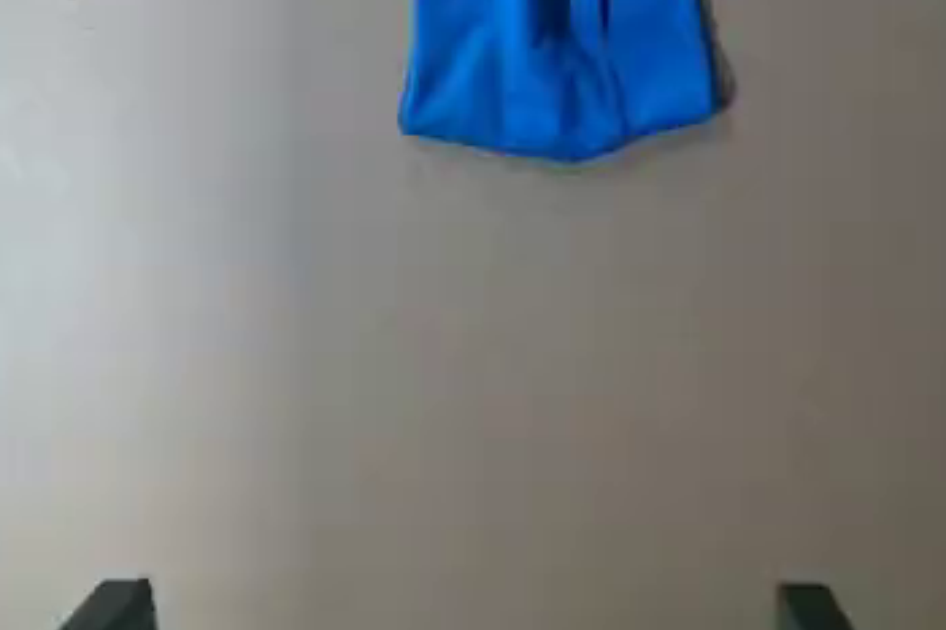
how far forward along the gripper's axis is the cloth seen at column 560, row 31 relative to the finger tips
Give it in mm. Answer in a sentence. For the fingertips to be even with the cloth seen at column 560, row 31, the arm must advance 391 mm.
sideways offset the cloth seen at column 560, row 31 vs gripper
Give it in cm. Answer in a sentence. Relative to the jaws, the side-to-side position of the cloth seen at column 560, row 31 is 2 cm right.
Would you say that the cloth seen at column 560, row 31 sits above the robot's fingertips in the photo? Yes.
